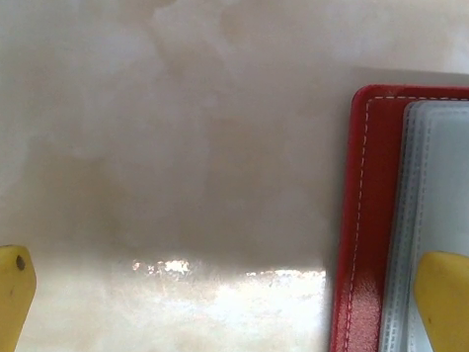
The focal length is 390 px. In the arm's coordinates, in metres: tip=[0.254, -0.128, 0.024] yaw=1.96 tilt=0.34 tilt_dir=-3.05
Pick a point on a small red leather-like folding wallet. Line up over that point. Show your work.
Small red leather-like folding wallet: pixel (378, 106)
Where the gripper would land: (219, 243)
Error right in the picture ~ 0.041 m
Error up in the picture ~ 0.038 m
Picture right, in the arm's axes = (cos(yaw), sin(yaw)) = (cos(1.96), sin(1.96)) = (-0.379, 0.925)
Picture up, in the arm's axes = (-sin(yaw), cos(yaw)) = (-0.925, -0.379)
Move = error right * picture right + error up * picture up = 0.041 * (-0.379, 0.925) + 0.038 * (-0.925, -0.379) = (-0.051, 0.024) m
Goal = tip + move = (0.254, -0.128) + (-0.051, 0.024) = (0.203, -0.104) m
Distance to move = sqrt((-0.051)**2 + 0.024**2) = 0.056 m
Already lined up (within 0.02 m)? 0.056 >= 0.02, so no
